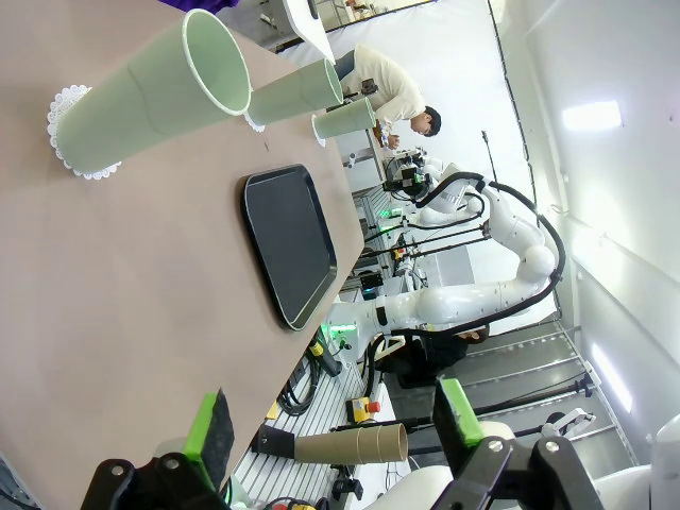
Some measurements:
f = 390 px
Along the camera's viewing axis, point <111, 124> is 23.9 cm out.
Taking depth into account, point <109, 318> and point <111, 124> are 16.0 cm apart.
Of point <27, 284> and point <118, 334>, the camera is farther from point <118, 334>.
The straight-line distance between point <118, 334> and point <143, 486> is 24.9 cm.
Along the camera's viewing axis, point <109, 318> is 28.7 cm out.
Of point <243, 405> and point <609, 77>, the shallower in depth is point <243, 405>.
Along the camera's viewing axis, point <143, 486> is 8.5 cm out.
